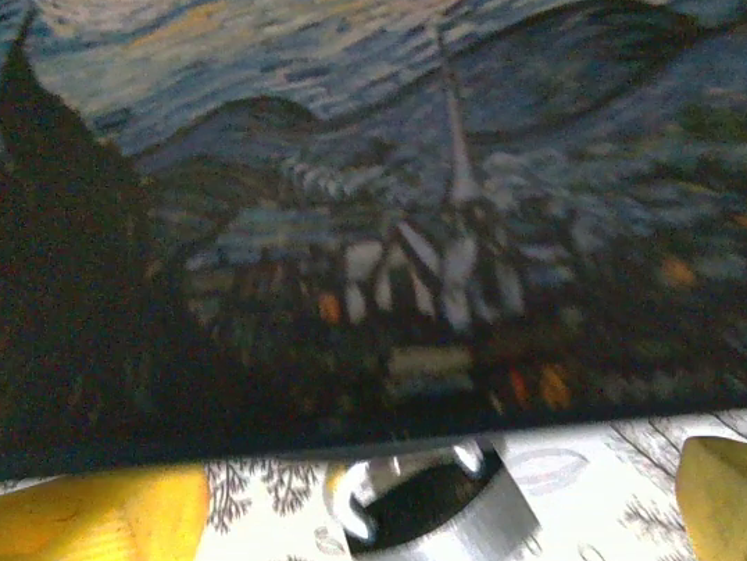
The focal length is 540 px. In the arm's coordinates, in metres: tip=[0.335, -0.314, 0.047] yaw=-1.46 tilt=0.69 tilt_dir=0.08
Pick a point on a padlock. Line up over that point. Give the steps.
Padlock: pixel (429, 510)
Where the gripper would land: (441, 468)
Offset right in the image ≈ -0.002 m
Offset up in the image ≈ -0.008 m
Image right, in the arm's axes = (cos(yaw), sin(yaw)) = (cos(-1.46), sin(-1.46)) = (0.111, -0.994)
Image up, in the arm's axes = (-sin(yaw), cos(yaw)) = (0.994, 0.111)
Move = offset right · image right + offset up · image up = -0.002 · (0.111, -0.994) + (-0.008) · (0.994, 0.111) = (-0.008, 0.001) m
Target = tip + move = (0.335, -0.314) + (-0.008, 0.001) = (0.327, -0.313) m
Distance to move = √((-0.008)² + 0.001²) = 0.008 m
Lined up before the move (within 0.02 m)? 0.008 < 0.02, so yes
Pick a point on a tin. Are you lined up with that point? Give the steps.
Tin: pixel (454, 188)
Where the gripper would land: (441, 468)
Offset right in the image ≈ 0.001 m
Offset up in the image ≈ 0.033 m
Image right, in the arm's axes = (cos(yaw), sin(yaw)) = (cos(-1.46), sin(-1.46)) = (0.111, -0.994)
Image up, in the arm's axes = (-sin(yaw), cos(yaw)) = (0.994, 0.111)
Move = offset right · image right + offset up · image up = 0.001 · (0.111, -0.994) + 0.033 · (0.994, 0.111) = (0.033, 0.003) m
Target = tip + move = (0.335, -0.314) + (0.033, 0.003) = (0.368, -0.311) m
Distance to move = √(0.033² + 0.003²) = 0.033 m
Lined up (within 0.02 m)? 0.033 ≥ 0.02, so no
